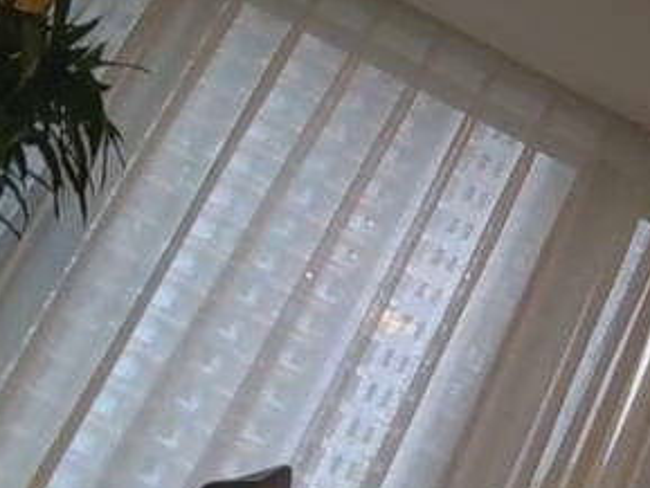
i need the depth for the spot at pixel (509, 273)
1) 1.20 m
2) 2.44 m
2) 2.44 m
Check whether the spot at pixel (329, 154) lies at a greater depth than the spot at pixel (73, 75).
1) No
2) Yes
2) Yes
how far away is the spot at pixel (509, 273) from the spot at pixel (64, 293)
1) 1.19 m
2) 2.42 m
1) 1.19 m
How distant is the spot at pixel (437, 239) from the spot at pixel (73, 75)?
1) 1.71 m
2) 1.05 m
2) 1.05 m
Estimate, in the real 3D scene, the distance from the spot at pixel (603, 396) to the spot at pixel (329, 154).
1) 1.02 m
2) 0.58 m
1) 1.02 m
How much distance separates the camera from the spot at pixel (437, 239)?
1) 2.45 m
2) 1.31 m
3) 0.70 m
1) 2.45 m
